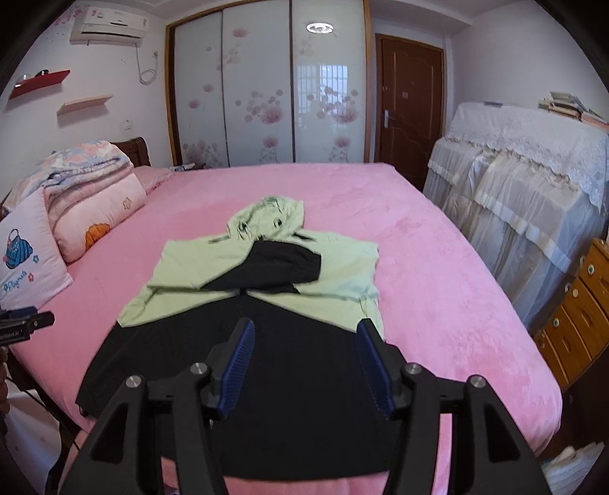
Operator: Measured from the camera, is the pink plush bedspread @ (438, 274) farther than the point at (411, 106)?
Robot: No.
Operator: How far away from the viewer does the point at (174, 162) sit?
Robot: The point at (174, 162) appears at a camera distance of 88.0 inches.
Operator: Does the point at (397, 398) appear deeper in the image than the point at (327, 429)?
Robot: No.
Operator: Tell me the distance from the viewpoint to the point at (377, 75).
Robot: The distance from the camera to the point at (377, 75) is 81.5 inches.
